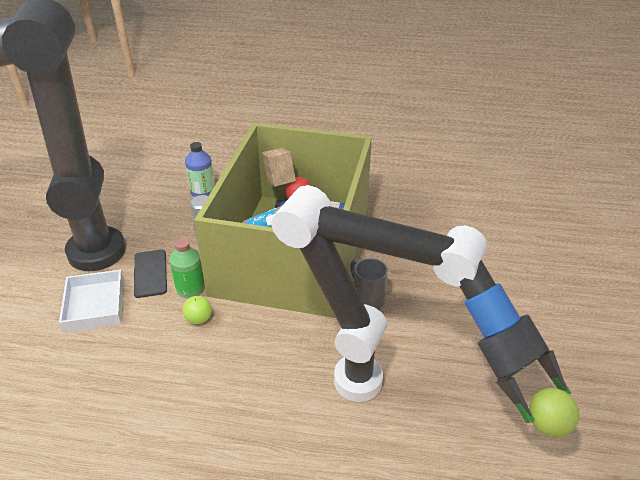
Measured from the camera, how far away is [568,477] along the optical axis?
1.052 metres

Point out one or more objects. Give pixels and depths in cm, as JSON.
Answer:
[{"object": "bottle", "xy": [199, 171], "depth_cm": 160.6}, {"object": "tray", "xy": [92, 301], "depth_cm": 136.3}]

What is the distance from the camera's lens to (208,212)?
127.5cm

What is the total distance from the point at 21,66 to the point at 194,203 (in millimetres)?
458

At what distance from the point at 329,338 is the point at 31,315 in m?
0.652

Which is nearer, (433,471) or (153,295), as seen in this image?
(433,471)

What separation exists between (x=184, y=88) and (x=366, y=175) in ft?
3.162

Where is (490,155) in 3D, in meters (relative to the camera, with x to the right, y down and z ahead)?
(0.508, -0.252, 1.825)

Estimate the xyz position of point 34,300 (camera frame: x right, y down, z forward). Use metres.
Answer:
(-0.638, 0.135, 1.370)

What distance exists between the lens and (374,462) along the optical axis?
3.519 feet

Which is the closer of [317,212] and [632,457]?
[317,212]

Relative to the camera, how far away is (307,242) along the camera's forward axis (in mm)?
971

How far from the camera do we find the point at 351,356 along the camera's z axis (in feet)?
3.594

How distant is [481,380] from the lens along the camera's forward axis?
120.5cm

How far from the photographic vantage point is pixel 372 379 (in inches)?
45.85

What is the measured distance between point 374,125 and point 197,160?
633mm

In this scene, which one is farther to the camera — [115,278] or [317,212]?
[115,278]

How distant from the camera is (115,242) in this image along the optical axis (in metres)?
1.468
